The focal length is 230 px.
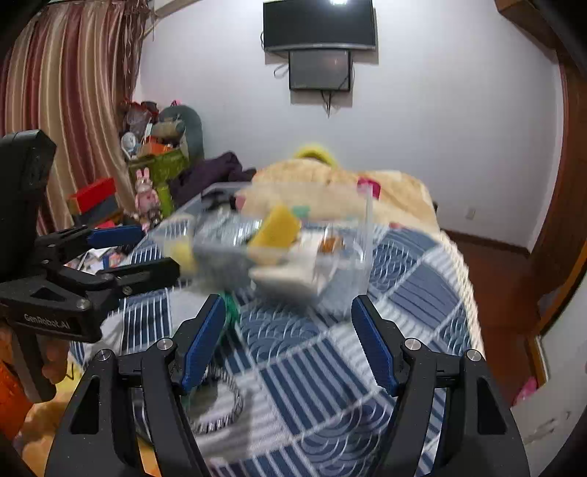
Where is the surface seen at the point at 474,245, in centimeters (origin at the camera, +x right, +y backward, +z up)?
(158.5, -142.6, -1.5)

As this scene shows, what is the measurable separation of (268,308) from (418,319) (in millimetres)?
157

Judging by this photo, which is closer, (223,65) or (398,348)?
(398,348)

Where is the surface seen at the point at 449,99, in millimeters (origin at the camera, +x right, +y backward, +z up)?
(1083, -982, 956)

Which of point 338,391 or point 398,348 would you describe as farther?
point 338,391

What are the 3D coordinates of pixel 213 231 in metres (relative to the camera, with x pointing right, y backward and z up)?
(-0.081, -0.243, 0.014)

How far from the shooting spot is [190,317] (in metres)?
0.234

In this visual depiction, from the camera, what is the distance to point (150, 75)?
1394 mm

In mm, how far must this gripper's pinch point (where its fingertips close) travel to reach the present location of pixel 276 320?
102

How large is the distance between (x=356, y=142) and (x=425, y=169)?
21.16 inches

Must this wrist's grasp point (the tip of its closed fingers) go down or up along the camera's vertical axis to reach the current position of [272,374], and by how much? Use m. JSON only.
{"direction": "down", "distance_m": 0.075}

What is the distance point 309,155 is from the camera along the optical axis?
1.515 m

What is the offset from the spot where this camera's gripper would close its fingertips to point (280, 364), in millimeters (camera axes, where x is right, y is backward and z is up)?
(-7, -50, -69)

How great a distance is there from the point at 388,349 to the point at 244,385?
0.142 meters

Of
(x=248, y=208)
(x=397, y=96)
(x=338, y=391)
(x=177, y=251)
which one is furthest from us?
(x=397, y=96)

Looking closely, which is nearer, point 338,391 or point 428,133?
point 338,391

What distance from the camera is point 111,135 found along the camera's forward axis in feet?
4.129

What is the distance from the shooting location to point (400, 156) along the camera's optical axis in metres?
1.339

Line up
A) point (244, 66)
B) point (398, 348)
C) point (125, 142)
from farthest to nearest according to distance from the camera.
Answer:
point (125, 142)
point (244, 66)
point (398, 348)

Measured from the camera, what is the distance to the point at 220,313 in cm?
10.6

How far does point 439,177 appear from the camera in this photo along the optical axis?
1.310 metres

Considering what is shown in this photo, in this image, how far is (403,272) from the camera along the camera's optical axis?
0.792 feet

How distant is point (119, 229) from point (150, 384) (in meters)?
0.181

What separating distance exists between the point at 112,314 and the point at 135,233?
15.1cm

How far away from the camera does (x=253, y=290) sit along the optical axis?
241mm

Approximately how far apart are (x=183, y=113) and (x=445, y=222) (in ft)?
7.444

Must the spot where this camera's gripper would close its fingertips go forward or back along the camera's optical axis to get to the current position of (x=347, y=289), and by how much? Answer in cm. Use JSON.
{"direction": "forward", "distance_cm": 6.1}
